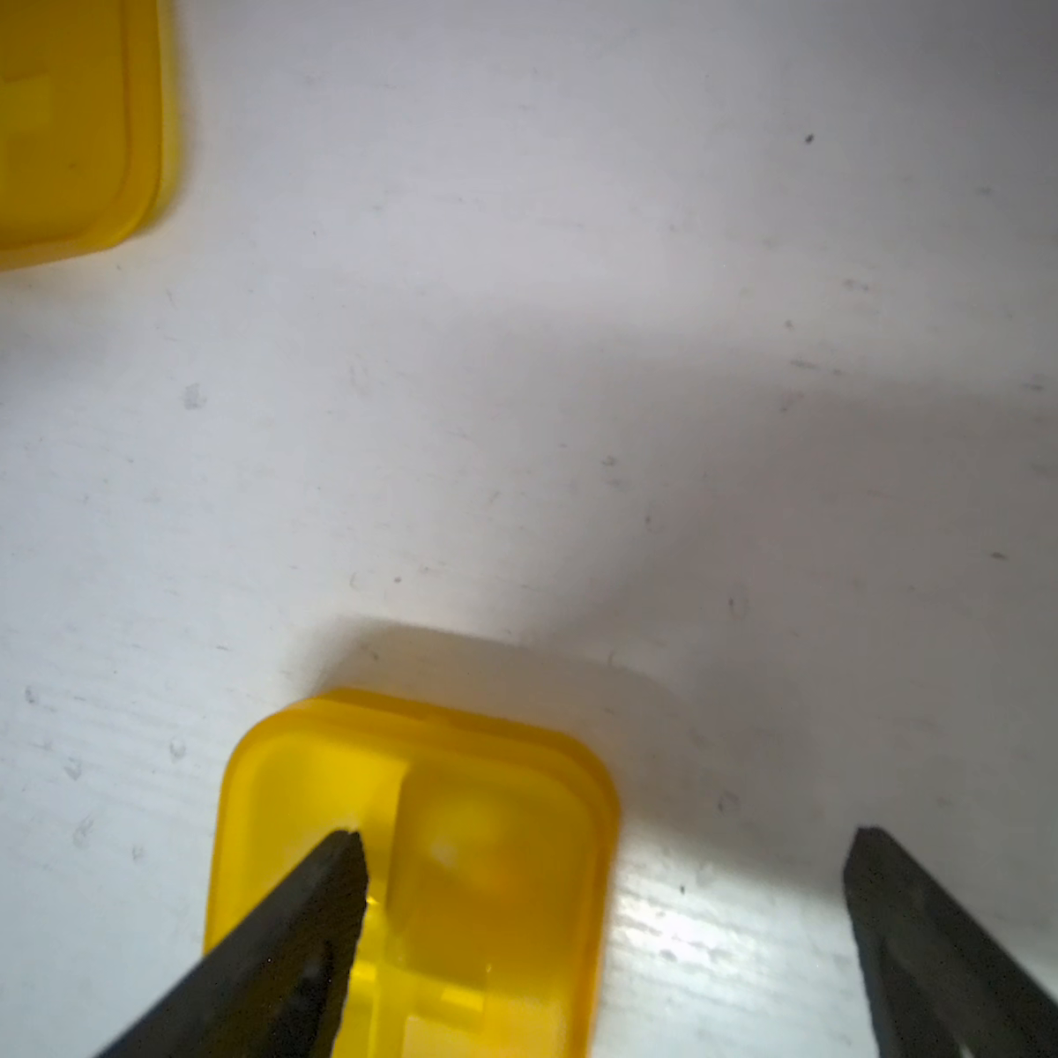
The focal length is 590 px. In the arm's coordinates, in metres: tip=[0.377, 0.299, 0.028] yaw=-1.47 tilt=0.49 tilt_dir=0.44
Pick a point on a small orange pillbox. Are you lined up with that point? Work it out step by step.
Small orange pillbox: at (482, 879)
Where the gripper would land: (629, 809)
Offset right in the image ≈ -0.023 m
Offset up in the image ≈ -0.006 m
Image right, in the arm's axes = (cos(yaw), sin(yaw)) = (cos(-1.47), sin(-1.47)) = (0.101, -0.995)
Image up, in the arm's axes = (-sin(yaw), cos(yaw)) = (0.995, 0.101)
Move = offset right * image right + offset up * image up = -0.023 * (0.101, -0.995) + (-0.006) * (0.995, 0.101) = (-0.008, 0.022) m
New position = tip + move = (0.377, 0.299) + (-0.008, 0.022) = (0.369, 0.321) m
Length of the move = sqrt((-0.008)^2 + 0.022^2) = 0.023 m
Lined up (within 0.02 m)? 0.023 >= 0.02, so no
